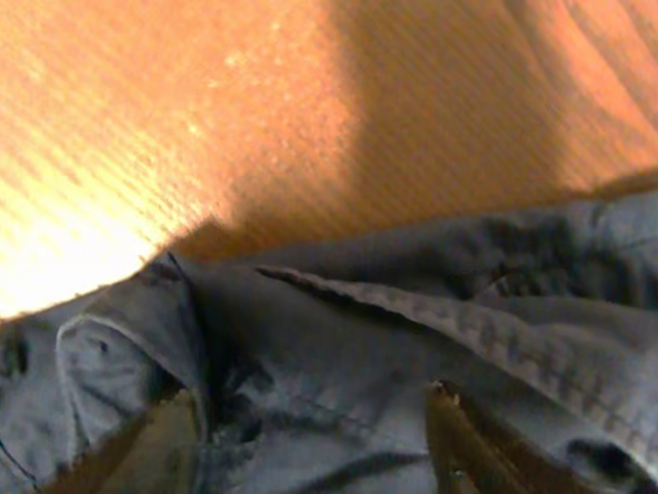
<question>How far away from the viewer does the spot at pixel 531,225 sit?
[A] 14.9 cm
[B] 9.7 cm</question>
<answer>[A]</answer>
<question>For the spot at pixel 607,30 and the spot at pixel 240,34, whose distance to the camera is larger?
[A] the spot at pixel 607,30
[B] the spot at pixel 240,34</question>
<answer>[A]</answer>
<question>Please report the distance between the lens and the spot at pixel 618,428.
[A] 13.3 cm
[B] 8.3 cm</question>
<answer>[A]</answer>
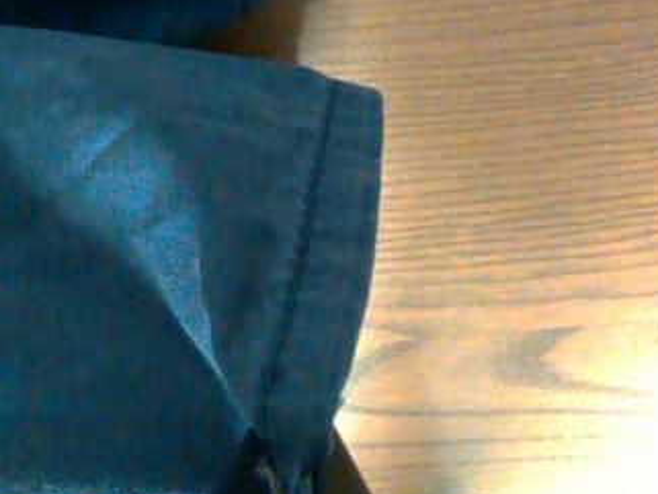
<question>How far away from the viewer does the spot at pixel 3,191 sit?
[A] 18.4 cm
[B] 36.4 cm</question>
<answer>[A]</answer>
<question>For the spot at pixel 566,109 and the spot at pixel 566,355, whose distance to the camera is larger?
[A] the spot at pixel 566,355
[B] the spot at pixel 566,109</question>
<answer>[A]</answer>
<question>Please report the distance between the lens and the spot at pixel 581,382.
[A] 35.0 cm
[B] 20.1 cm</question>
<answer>[A]</answer>
